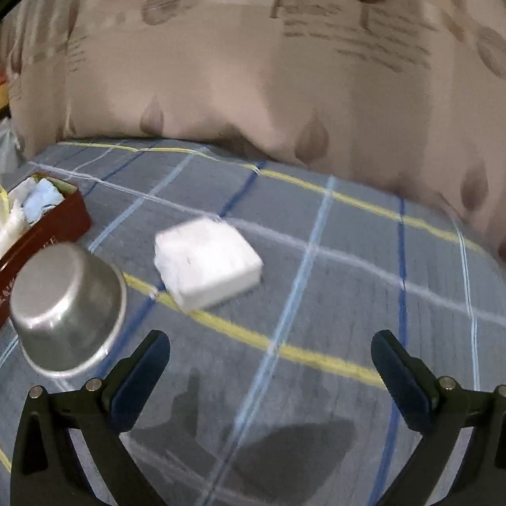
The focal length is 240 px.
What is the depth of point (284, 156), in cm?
32.8
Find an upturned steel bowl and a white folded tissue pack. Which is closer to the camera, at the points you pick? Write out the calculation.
Upturned steel bowl: at (68, 306), depth ≈ 12.0 cm
White folded tissue pack: at (208, 262), depth ≈ 17.9 cm
Depths: 12.0 < 17.9
Closer to the camera: upturned steel bowl
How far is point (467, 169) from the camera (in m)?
0.253
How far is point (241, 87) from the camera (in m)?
0.271
